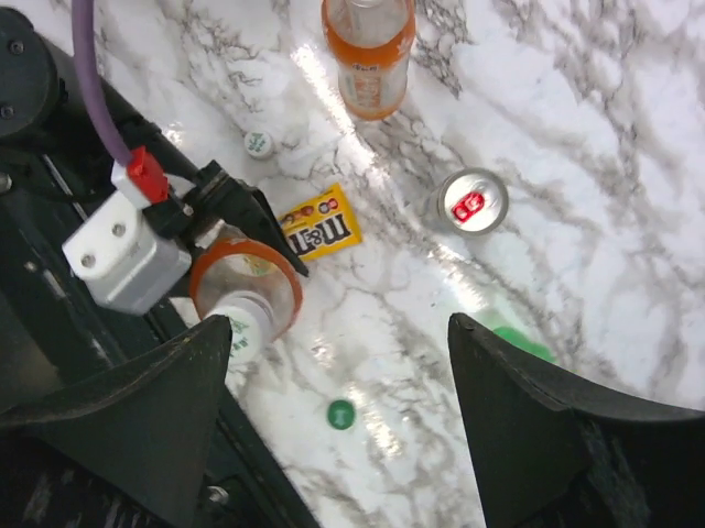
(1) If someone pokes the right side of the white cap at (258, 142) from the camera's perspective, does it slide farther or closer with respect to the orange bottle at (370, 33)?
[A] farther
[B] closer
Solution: A
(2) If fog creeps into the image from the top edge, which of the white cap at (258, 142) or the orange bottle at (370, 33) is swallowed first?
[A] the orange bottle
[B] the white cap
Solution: A
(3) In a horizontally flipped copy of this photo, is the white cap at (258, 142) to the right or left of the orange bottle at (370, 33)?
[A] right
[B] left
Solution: A
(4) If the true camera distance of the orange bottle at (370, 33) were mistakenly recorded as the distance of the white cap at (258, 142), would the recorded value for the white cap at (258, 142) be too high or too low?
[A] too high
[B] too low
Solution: B
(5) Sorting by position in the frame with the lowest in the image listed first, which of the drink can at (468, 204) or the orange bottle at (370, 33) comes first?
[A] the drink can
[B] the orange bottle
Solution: A
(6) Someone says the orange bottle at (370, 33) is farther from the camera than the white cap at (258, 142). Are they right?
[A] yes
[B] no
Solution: B
